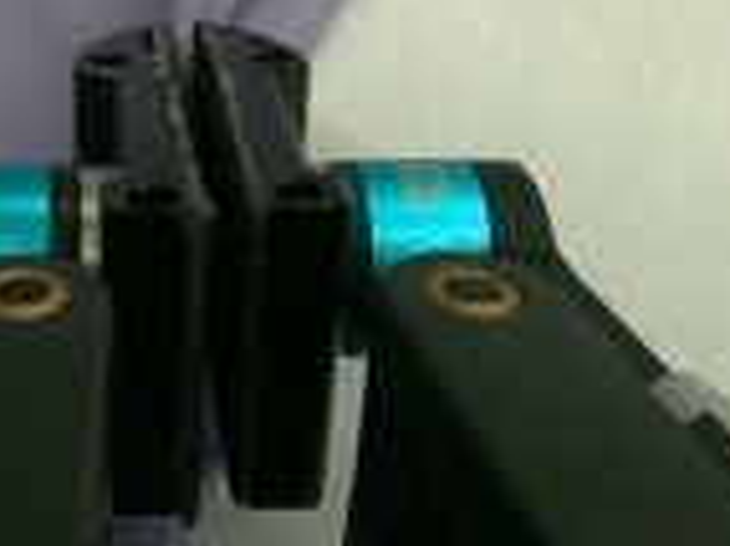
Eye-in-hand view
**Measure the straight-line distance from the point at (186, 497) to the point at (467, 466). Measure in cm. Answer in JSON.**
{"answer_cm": 3.1}

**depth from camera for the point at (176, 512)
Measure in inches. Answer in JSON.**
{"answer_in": 3.5}

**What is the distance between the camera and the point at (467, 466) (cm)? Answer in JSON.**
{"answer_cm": 6.6}

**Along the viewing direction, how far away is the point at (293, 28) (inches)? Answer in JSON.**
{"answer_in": 4.7}

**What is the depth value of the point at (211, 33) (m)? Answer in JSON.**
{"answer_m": 0.101}

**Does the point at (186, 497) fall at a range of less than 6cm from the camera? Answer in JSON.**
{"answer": false}

